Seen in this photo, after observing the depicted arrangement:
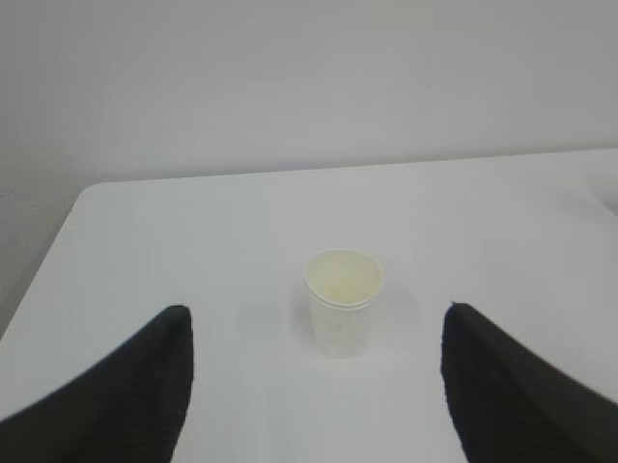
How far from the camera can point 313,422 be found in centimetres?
41.2

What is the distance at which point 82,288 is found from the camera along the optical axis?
541mm

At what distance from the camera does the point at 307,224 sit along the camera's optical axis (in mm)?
636

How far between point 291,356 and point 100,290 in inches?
9.25

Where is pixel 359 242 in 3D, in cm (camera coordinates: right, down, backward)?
(6.4, 3.4, -60.4)

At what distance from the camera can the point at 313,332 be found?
19.24 inches

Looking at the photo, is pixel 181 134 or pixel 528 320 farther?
pixel 181 134

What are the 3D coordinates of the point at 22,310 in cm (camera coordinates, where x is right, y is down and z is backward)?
(-30.8, 10.2, -51.6)

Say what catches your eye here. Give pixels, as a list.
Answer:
- cup (343, 302)

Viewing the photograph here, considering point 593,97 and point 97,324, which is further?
point 593,97

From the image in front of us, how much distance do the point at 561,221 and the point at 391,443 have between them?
0.401m

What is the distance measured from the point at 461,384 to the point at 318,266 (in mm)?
348

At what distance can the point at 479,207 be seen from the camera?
2.176 ft

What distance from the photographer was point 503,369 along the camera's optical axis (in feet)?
0.285

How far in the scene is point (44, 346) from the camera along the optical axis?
1.563ft

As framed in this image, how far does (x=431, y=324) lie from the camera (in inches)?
19.56

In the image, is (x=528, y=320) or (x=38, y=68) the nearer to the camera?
(x=528, y=320)

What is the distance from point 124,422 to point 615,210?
72.9 centimetres
